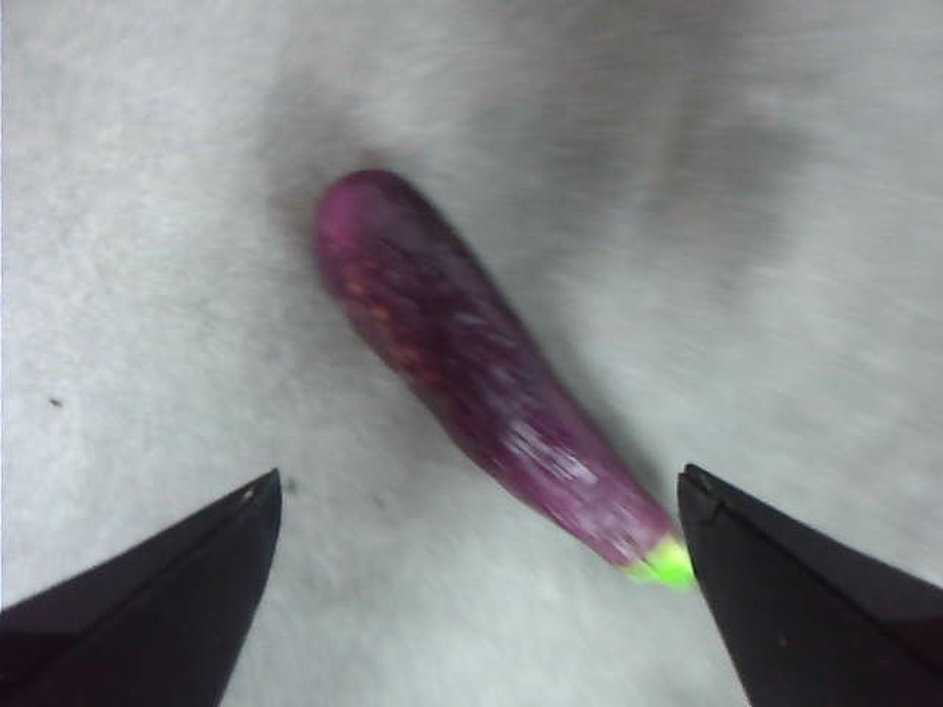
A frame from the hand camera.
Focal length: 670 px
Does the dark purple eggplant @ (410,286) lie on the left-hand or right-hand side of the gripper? left
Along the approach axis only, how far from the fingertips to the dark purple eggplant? around 65 mm
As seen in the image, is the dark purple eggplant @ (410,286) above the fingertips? yes
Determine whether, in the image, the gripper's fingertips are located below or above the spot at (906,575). above
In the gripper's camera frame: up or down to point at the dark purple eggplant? up
